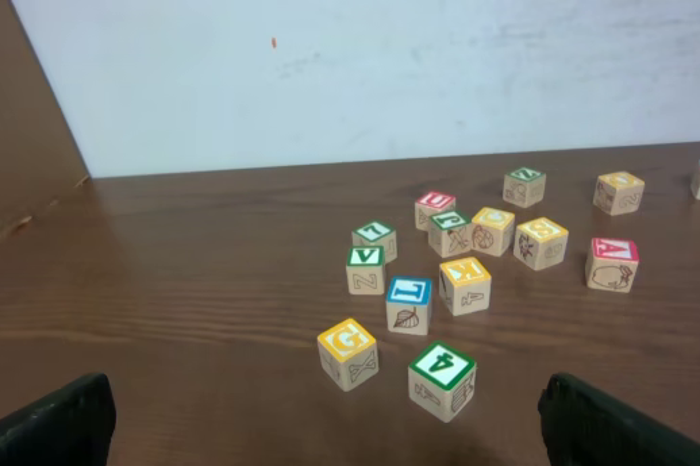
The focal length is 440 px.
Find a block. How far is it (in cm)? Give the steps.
Location: (442, 370)
Edge pixels: (414, 360), (470, 399)
Size in pixels = sqrt((470 - 414)^2 + (399 - 360)^2) = 68 px
Physical size: about 4.2 cm
Depth = focal length * physical size / size in pixels = 440 * 4.2 / 68 = 27.2 cm
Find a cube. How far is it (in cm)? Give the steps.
Location: (541, 235)
Edge pixels: (535, 269), (545, 218)
Size in pixels = sqrt((545 - 535)^2 + (269 - 218)^2) = 52 px
Physical size: about 4.6 cm
Depth = focal length * physical size / size in pixels = 440 * 4.6 / 52 = 38.9 cm
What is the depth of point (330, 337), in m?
0.295
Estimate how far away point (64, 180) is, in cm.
65.8
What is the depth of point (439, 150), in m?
0.592
